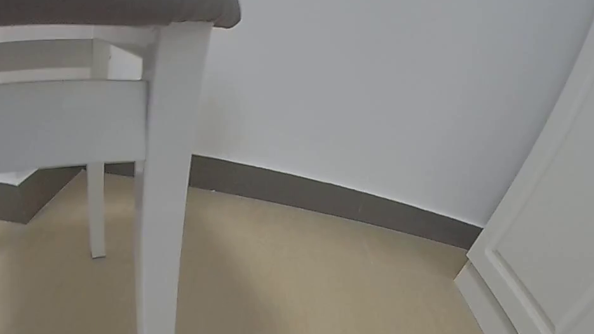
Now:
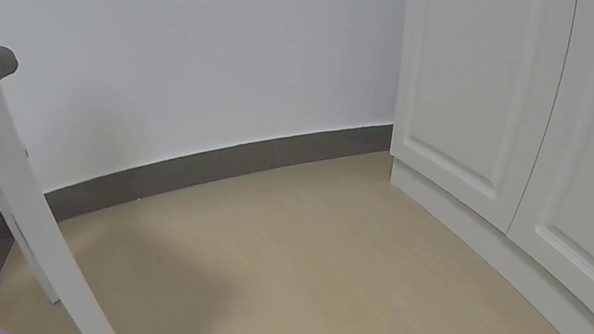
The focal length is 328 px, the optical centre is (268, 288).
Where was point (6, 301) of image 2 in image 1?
[46, 231]
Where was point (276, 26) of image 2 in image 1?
[415, 90]
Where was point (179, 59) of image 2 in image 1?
[314, 79]
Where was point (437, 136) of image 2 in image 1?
[520, 261]
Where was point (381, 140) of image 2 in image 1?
[464, 238]
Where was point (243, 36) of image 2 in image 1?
[381, 85]
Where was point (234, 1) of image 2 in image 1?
[388, 49]
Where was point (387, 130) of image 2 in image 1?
[474, 232]
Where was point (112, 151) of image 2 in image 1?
[210, 135]
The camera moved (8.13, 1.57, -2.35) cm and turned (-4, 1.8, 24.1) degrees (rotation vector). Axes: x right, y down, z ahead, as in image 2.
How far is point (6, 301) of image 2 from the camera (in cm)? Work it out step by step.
In image 1: (46, 231)
Lens distortion: too large to triangulate
Depth ≈ 60.8 cm
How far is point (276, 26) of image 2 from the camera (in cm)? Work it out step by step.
In image 1: (415, 90)
Lens distortion: too large to triangulate
Depth ≈ 69.0 cm
